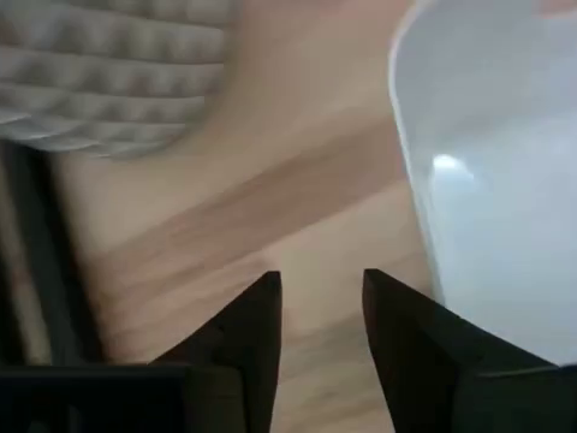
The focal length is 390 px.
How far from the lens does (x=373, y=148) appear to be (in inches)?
6.78

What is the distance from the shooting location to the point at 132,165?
0.214 metres

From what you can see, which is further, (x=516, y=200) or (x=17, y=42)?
(x=516, y=200)

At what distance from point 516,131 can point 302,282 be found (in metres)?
0.108

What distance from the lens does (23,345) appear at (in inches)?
8.40

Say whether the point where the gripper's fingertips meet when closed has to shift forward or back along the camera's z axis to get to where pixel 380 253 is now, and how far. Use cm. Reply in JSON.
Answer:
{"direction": "forward", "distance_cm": 5.8}

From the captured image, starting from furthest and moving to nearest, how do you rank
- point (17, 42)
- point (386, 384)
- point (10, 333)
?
point (10, 333), point (17, 42), point (386, 384)

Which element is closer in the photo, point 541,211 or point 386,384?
point 386,384

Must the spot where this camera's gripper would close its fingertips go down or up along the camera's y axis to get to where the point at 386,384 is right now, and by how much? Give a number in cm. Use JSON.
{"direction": "down", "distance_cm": 1.8}

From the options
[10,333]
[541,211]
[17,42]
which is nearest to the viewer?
[17,42]

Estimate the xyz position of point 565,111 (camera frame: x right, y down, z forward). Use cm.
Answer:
(10.7, -4.1, 15.0)

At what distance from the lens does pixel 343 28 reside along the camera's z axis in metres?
0.182

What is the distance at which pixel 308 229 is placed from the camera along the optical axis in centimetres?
17.9

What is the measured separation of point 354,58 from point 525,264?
0.113 m

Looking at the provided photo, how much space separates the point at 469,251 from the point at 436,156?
4.1 cm

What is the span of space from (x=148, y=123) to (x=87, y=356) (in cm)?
12.2

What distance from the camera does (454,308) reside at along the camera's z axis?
0.156m

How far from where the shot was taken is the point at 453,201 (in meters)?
0.160

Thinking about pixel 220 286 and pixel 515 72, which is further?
pixel 220 286

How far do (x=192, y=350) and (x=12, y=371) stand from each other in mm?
30

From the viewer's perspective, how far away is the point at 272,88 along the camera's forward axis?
19.1 cm

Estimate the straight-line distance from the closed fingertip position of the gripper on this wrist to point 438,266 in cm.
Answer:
7.2

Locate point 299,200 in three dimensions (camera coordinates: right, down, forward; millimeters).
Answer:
(5, -7, 181)

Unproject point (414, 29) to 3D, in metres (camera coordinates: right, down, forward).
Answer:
(0.055, -0.082, 0.171)

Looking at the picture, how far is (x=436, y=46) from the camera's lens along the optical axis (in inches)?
6.59

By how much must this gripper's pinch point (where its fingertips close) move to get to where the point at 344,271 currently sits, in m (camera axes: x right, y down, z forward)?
(0.015, 0.004, 0.062)

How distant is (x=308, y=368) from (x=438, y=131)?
0.384 ft
